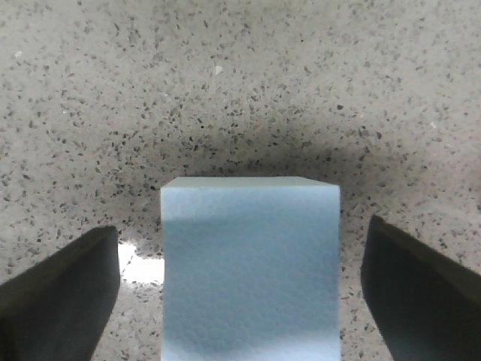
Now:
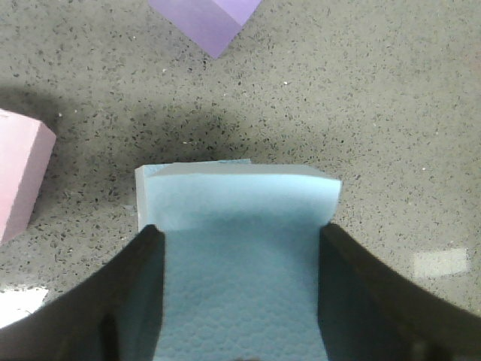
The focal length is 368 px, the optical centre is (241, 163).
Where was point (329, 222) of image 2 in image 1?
on the gripper
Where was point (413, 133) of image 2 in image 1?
out of view
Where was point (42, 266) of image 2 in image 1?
out of view
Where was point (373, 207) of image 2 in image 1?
out of view
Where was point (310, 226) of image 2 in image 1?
moved
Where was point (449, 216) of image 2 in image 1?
out of view
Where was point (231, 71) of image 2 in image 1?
out of view
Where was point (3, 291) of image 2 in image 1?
out of view
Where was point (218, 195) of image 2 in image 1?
moved
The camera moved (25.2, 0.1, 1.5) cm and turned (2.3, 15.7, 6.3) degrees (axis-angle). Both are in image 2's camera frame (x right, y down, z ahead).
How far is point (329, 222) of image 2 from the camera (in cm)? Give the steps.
Match in image 1: it moves with the camera, so can't triangulate
Depth ≈ 11.6 cm
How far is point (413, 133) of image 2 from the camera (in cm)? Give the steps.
Match in image 1: out of view, so can't triangulate
Depth ≈ 32.4 cm
